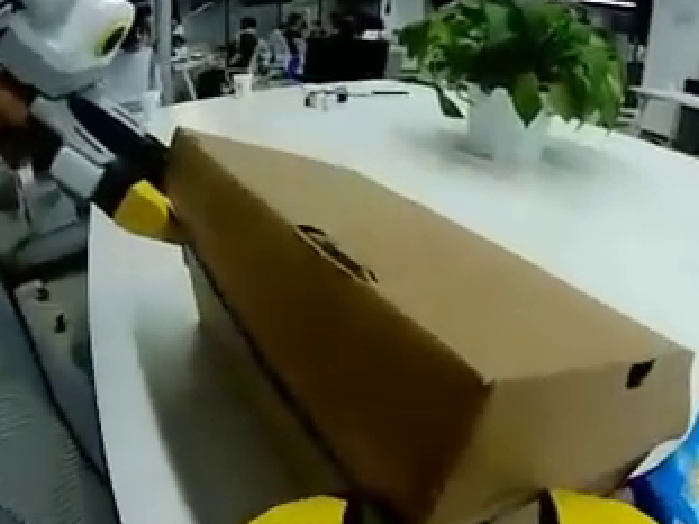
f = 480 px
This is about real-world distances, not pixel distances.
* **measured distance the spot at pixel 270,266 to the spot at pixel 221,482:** 14.5 cm
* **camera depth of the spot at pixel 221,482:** 23.1 cm
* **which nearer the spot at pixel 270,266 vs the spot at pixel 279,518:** The spot at pixel 279,518
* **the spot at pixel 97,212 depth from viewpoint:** 61.5 cm
